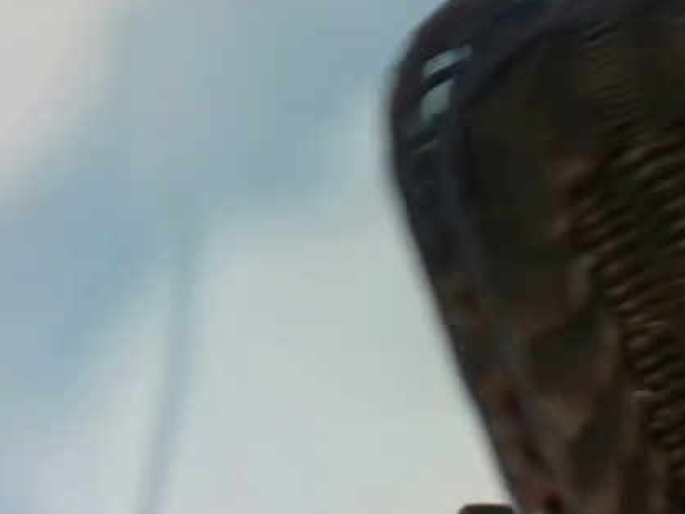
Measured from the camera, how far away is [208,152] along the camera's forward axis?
299 millimetres

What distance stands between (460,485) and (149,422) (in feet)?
0.38

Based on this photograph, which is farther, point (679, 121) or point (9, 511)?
point (9, 511)

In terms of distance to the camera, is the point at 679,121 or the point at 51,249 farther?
the point at 51,249

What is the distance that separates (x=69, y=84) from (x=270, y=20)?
0.08 m

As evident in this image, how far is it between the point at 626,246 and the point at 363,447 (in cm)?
11.2

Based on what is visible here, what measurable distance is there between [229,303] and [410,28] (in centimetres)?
11.2

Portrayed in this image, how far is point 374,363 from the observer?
0.957ft

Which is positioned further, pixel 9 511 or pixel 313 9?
pixel 9 511

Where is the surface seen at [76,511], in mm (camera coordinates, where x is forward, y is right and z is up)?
(324, -101, -96)

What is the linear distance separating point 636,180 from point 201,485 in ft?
0.61

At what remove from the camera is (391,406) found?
29.2 centimetres

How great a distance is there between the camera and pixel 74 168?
1.020 ft

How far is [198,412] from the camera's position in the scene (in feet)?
1.01

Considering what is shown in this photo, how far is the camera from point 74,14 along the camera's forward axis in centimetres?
30.5

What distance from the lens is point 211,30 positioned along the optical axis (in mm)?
294

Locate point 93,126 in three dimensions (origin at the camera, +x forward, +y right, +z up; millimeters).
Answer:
(308, -89, 47)

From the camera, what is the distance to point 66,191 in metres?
0.31

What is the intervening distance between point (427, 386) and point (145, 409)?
105 mm

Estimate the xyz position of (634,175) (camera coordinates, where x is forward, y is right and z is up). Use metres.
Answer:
(0.269, 0.093, 0.026)

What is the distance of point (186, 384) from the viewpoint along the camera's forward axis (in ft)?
1.01
